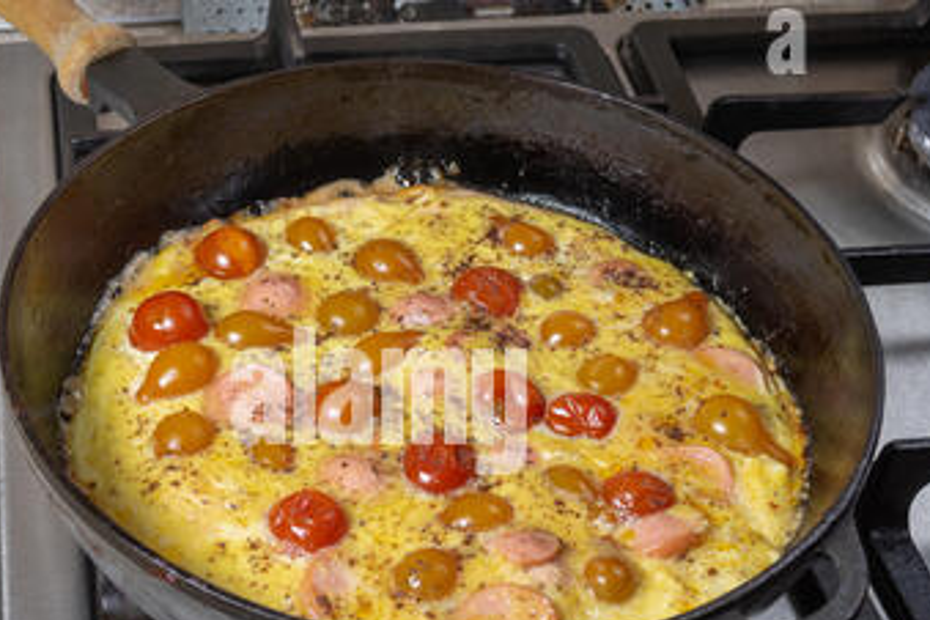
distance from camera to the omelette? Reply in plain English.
The camera is separated from the omelette by 67.1 centimetres.
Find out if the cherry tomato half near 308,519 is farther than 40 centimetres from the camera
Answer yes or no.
Yes.
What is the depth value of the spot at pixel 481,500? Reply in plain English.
The photo places the spot at pixel 481,500 at a depth of 63.5 centimetres.
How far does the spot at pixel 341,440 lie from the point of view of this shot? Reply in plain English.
The spot at pixel 341,440 appears at a camera distance of 65.9 centimetres.
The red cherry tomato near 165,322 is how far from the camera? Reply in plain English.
The range from the camera to the red cherry tomato near 165,322 is 67.9 centimetres.
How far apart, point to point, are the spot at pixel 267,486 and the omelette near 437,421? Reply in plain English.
Going straight from the spot at pixel 267,486 to the omelette near 437,421 covers 6.7 centimetres.
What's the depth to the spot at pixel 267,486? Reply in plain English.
From the viewpoint of this photo, the spot at pixel 267,486 is 64.3 centimetres away.
